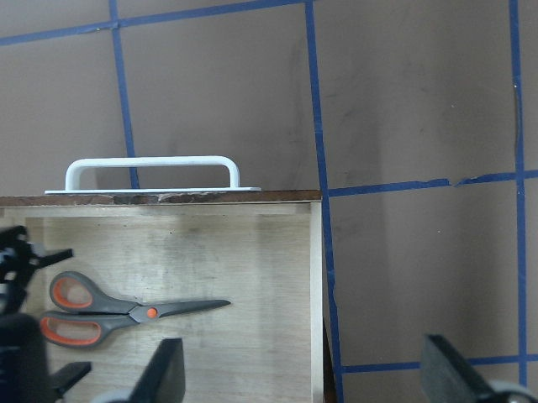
- Q: lateral offset of the scissors at (99, 314) from the end effector's fingertips. Roughly is fine. Say it as you would aloud.
- nineteen centimetres to the left
- Is the gripper going to be short of the scissors at (99, 314) even after moving 50 centimetres in the direction it points?
- no
